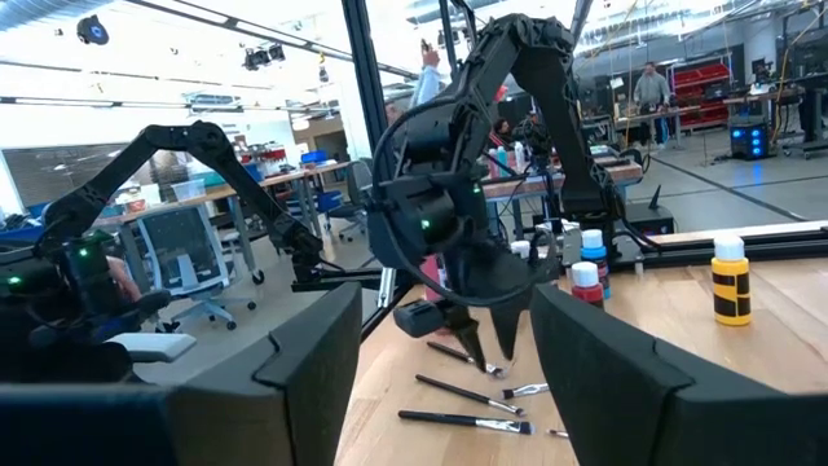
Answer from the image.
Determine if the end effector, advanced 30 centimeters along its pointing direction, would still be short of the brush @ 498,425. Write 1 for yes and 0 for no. 0
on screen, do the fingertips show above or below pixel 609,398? above
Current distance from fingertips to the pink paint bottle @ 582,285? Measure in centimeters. 40.7 centimeters
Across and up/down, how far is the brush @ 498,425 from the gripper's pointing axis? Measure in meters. right: 0.069 meters; down: 0.249 meters
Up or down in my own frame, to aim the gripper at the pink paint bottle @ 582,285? down
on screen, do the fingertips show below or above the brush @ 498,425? above
